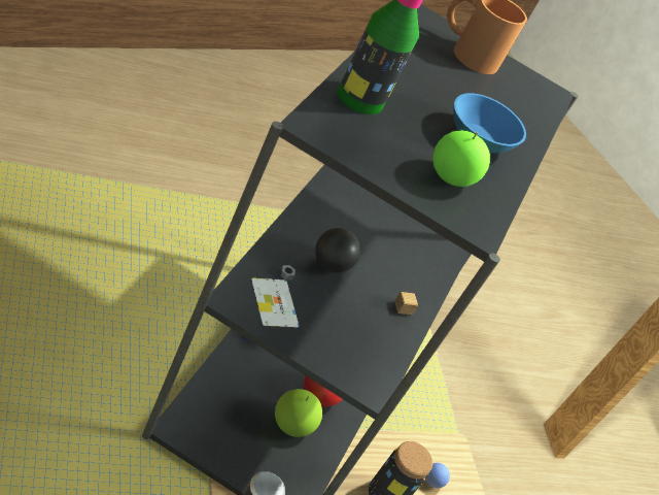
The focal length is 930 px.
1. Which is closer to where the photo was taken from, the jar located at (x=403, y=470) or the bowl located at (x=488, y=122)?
The bowl.
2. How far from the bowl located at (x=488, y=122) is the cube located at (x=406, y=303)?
About 0.31 m.
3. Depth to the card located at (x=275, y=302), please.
About 1.31 m.
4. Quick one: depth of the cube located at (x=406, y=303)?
About 1.38 m.
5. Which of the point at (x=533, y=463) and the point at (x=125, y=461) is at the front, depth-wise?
The point at (x=125, y=461).
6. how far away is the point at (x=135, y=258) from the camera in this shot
About 1.73 m.
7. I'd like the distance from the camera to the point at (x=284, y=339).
About 1.27 m.
